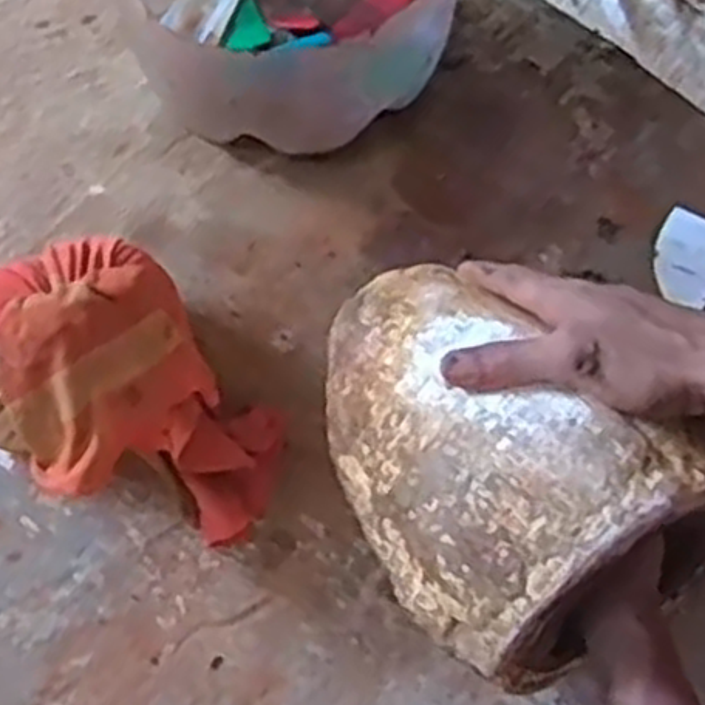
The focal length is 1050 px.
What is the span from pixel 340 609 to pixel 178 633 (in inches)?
3.96

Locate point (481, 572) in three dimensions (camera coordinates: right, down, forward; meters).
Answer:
(0.061, 0.104, 0.501)

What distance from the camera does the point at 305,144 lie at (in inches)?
29.54

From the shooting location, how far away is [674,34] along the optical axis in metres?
0.850

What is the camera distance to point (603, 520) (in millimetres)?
485

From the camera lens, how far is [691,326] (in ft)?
1.662

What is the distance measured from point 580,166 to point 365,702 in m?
0.420

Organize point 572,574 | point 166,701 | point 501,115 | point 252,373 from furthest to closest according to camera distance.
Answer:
point 501,115
point 252,373
point 166,701
point 572,574

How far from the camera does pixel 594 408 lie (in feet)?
1.682

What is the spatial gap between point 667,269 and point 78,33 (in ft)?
1.605

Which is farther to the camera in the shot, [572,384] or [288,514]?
[288,514]

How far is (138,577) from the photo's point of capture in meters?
0.647

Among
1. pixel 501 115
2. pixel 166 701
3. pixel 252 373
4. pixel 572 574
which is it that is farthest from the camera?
pixel 501 115

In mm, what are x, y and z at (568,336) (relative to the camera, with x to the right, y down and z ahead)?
(101, -7, 511)

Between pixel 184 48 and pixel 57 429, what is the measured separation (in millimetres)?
278

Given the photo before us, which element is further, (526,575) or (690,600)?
(690,600)

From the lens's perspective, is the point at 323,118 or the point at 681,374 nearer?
the point at 681,374

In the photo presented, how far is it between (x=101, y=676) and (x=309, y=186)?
1.227 feet

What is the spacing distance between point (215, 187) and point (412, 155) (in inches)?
5.78

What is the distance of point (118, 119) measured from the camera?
804mm

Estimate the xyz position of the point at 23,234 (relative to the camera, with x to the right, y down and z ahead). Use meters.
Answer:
(-0.239, -0.086, 0.755)

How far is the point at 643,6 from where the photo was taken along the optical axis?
861mm

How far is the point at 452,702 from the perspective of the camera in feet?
2.024
